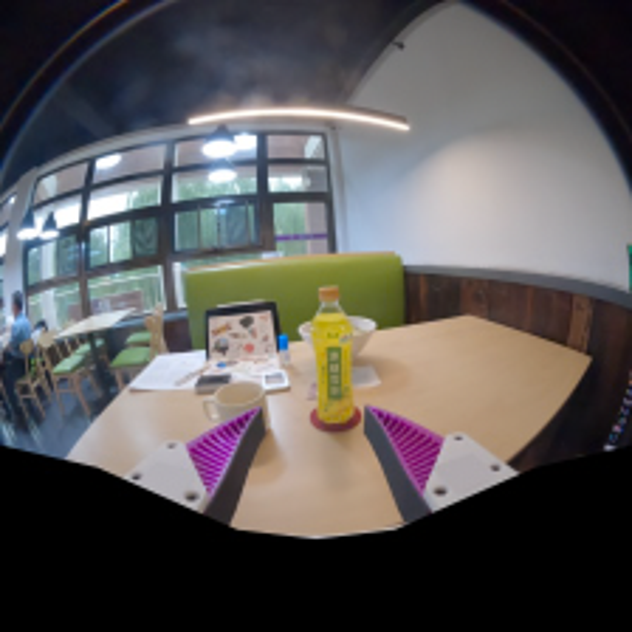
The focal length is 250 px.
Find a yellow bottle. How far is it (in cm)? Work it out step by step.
Pixel: (334, 359)
Endpoints: (317, 354), (351, 353)
Span in pixels = √((351 - 317)² + (354 - 353)²) = 34 px
Actual span ≈ 5.3 cm
Distance from the camera = focal length × actual span / span in pixels = 250 × 5.3 / 34 = 39.0 cm
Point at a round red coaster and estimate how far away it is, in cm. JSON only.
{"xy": [337, 427], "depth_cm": 39.5}
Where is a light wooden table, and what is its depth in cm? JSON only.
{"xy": [481, 382], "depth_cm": 46.7}
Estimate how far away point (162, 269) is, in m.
2.65
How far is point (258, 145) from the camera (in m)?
2.72
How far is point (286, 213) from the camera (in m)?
3.07
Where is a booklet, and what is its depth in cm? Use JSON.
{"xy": [176, 368], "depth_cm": 69.1}
